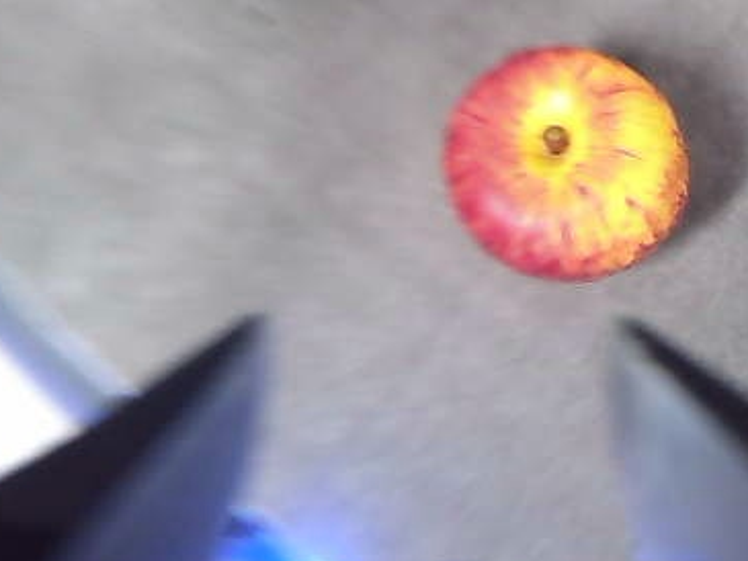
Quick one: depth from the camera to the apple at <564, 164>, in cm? roughly 26.2cm
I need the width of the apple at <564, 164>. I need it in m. roughly 0.072m
